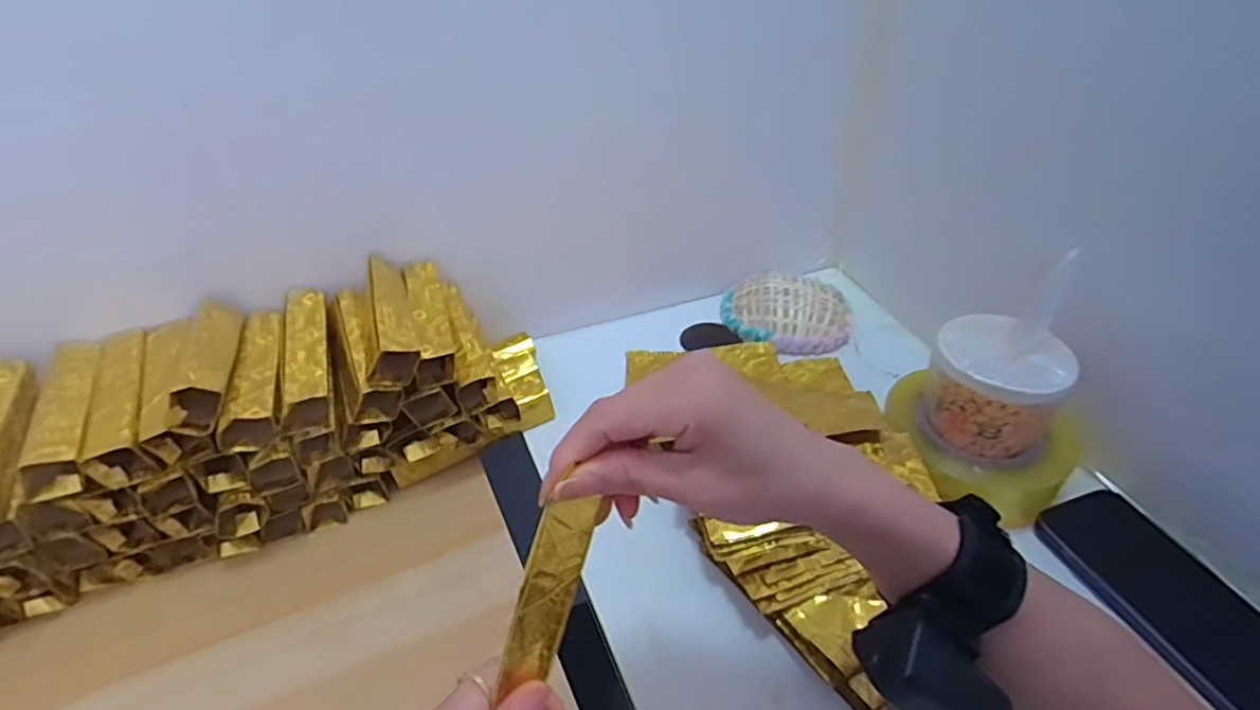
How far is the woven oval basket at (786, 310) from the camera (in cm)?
64.9
